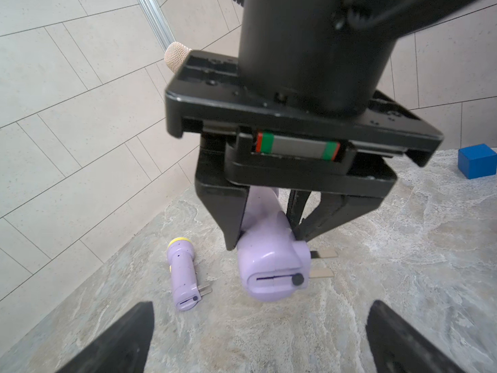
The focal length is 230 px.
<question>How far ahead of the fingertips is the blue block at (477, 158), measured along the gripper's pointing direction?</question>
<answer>8.2 in</answer>
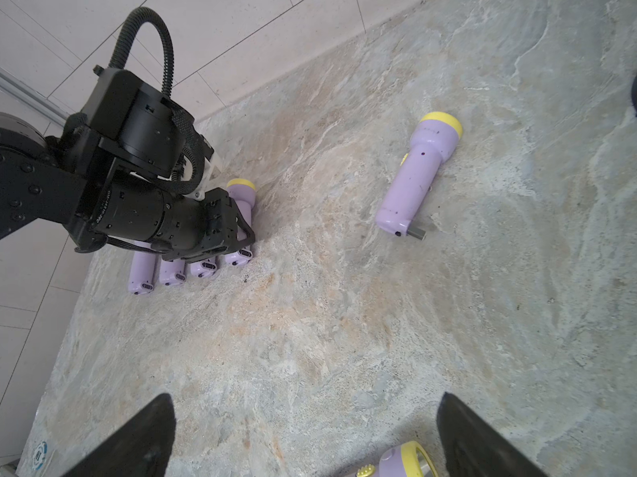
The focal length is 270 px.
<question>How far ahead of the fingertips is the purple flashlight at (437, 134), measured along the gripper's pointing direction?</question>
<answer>9.4 in</answer>
